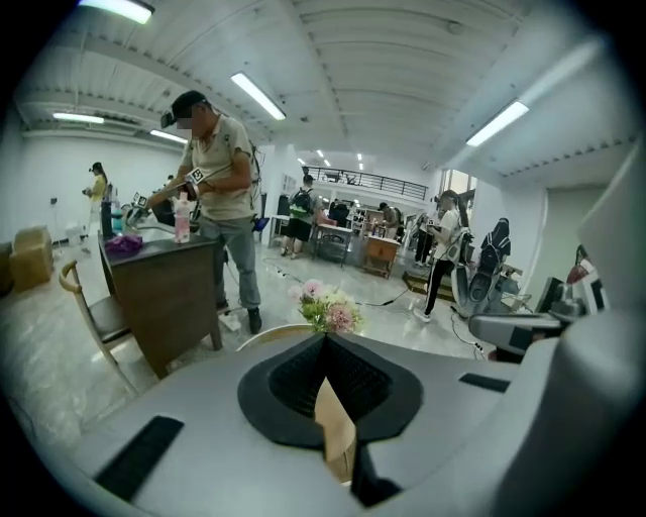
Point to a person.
(217,173)

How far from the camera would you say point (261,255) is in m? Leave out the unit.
2.752

